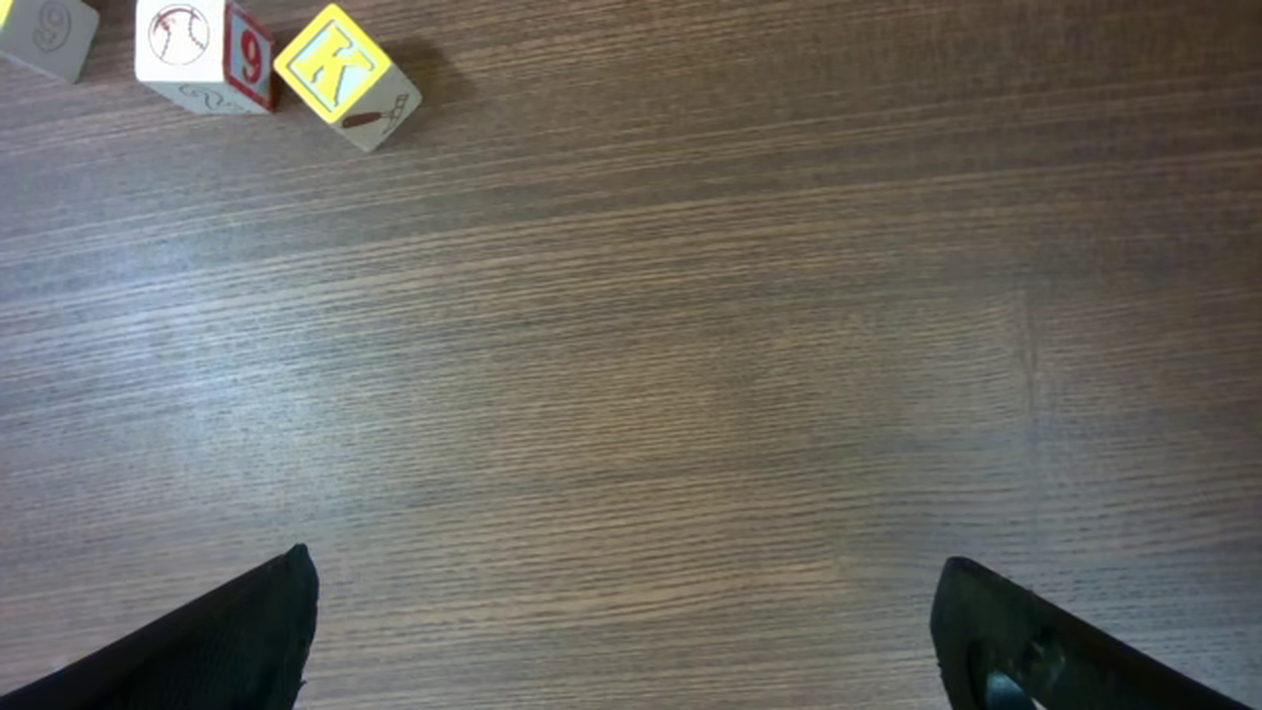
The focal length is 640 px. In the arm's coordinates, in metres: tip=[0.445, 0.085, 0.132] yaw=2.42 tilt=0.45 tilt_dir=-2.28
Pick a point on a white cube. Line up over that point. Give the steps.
White cube: pixel (36, 36)
Spot straight below the gripper: (628, 455)
Error right in the picture ≈ -0.212 m
Error up in the picture ≈ 0.149 m
Picture right, in the arm's axes = (cos(yaw), sin(yaw)) = (cos(2.42), sin(2.42)) = (-0.751, 0.661)
Picture up, in the arm's axes = (-sin(yaw), cos(yaw)) = (-0.661, -0.751)
Move = error right × picture right + error up × picture up = -0.212 × (-0.751, 0.661) + 0.149 × (-0.661, -0.751) = (0.061, -0.252) m
New position = tip + move = (0.445, 0.085) + (0.061, -0.252) = (0.506, -0.167) m
Distance to move = √(0.061² + (-0.252)²) = 0.259 m
Already lined up (within 0.02 m)? 0.259 ≥ 0.02, so no
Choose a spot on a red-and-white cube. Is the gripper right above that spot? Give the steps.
Red-and-white cube: pixel (204, 42)
Spot straight below the gripper: (628, 455)
Error right in the picture ≈ -0.144 m
Error up in the picture ≈ 0.141 m
Picture right, in the arm's axes = (cos(yaw), sin(yaw)) = (cos(2.42), sin(2.42)) = (-0.751, 0.661)
Picture up, in the arm's axes = (-sin(yaw), cos(yaw)) = (-0.661, -0.751)
Move = error right × picture right + error up × picture up = -0.144 × (-0.751, 0.661) + 0.141 × (-0.661, -0.751) = (0.015, -0.201) m
New position = tip + move = (0.445, 0.085) + (0.015, -0.201) = (0.460, -0.116) m
Distance to move = √(0.015² + (-0.201)²) = 0.202 m
Lined up (within 0.02 m)? 0.202 ≥ 0.02, so no
